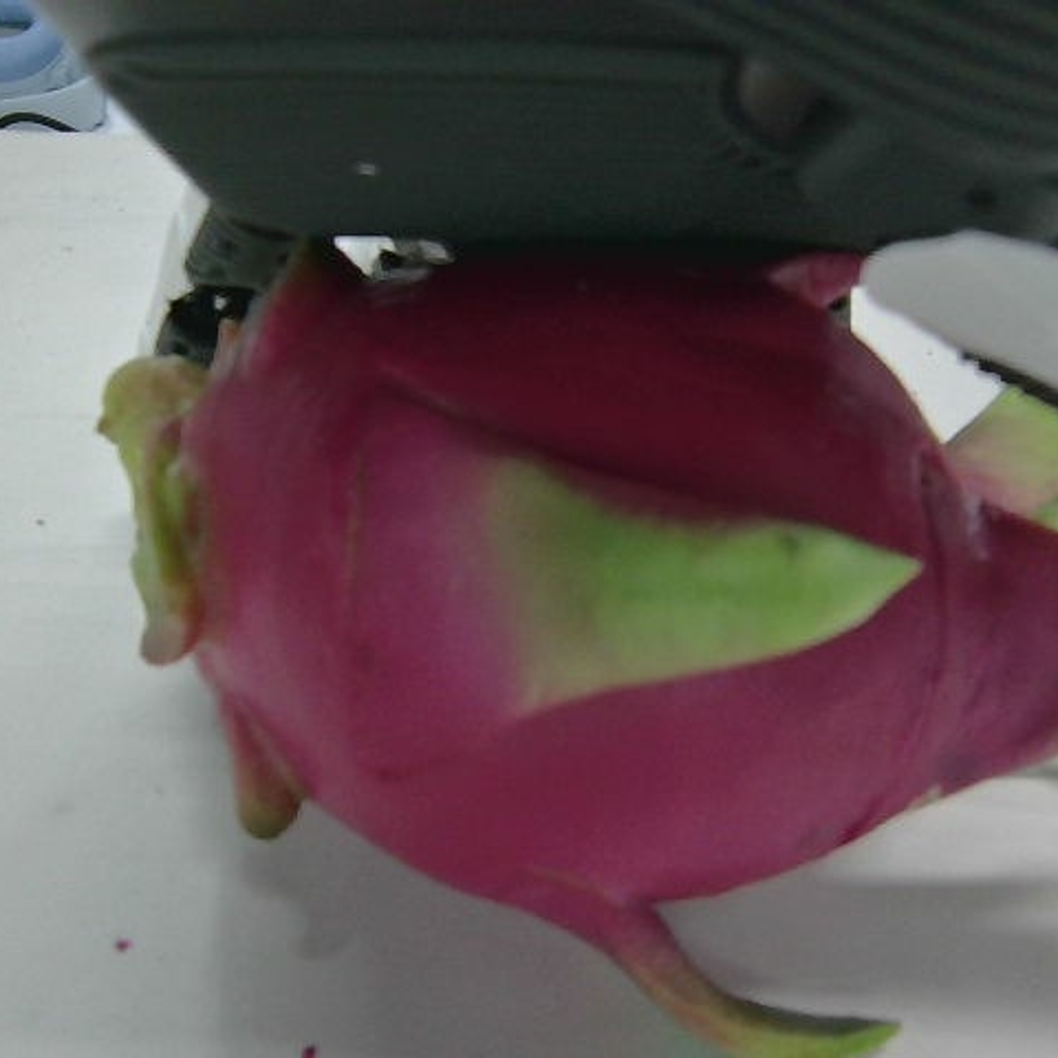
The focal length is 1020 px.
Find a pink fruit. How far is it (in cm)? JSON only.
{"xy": [574, 567], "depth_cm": 9.2}
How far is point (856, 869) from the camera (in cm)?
17.9
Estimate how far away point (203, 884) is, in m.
0.172
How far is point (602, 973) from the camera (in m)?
0.161
